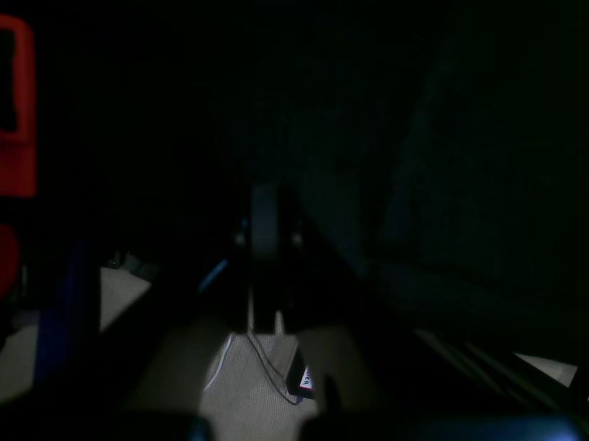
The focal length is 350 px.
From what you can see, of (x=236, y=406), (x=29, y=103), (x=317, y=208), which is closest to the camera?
(x=29, y=103)

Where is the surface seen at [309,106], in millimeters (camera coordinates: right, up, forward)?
(6, 43, 133)

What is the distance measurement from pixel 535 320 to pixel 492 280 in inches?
1.26

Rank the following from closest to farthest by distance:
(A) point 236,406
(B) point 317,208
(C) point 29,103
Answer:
(C) point 29,103, (B) point 317,208, (A) point 236,406

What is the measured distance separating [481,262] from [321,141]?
89mm

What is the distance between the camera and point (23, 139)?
10.1cm

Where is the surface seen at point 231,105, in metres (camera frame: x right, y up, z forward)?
(-0.023, 0.042, 0.127)

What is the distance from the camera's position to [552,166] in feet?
0.521

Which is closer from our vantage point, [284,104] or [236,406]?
[284,104]

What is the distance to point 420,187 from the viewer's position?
14.8cm

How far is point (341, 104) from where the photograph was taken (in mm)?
135

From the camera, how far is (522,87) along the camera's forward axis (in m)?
0.150

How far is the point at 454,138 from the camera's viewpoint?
0.147 meters

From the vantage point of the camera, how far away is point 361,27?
0.434 ft

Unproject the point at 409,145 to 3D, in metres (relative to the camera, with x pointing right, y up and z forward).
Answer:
(0.045, 0.030, 0.144)

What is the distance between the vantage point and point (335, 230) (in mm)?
143

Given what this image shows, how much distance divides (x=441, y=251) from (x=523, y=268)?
4.1 centimetres

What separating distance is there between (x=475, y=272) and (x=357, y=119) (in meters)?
0.085

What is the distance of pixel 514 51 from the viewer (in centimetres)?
14.7

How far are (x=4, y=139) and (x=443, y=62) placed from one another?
156mm

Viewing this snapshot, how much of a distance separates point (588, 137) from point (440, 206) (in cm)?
7.2

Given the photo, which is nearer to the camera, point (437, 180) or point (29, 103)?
point (29, 103)
